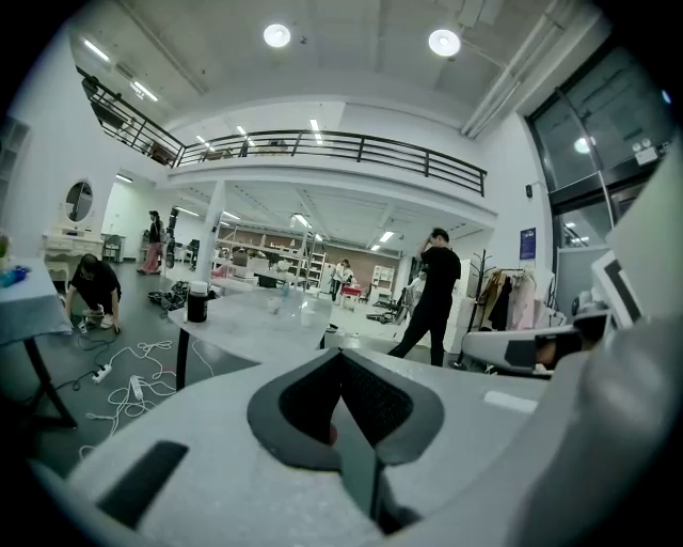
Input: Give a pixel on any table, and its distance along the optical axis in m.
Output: (x=251, y=322), 0.67 metres
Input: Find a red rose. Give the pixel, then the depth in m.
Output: red rose not visible
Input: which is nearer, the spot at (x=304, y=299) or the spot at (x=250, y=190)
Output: the spot at (x=304, y=299)
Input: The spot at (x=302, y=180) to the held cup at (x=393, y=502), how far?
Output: not in frame
